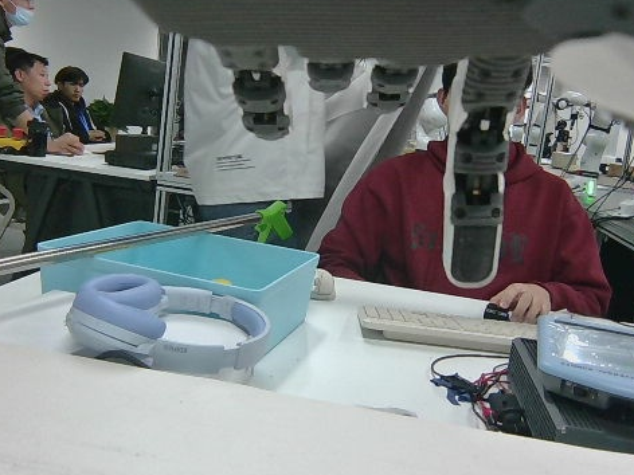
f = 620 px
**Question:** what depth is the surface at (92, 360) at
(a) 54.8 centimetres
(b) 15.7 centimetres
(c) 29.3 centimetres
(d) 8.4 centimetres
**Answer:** a

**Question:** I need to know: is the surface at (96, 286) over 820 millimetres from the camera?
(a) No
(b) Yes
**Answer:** a

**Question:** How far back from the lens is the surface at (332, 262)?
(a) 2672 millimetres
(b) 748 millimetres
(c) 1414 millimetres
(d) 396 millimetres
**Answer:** c

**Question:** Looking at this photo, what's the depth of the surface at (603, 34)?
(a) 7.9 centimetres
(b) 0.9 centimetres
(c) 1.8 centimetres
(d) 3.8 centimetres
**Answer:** a

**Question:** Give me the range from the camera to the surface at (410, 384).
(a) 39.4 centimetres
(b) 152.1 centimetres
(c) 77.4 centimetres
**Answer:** c

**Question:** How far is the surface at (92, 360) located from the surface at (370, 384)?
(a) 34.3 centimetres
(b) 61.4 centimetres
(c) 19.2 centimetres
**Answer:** a

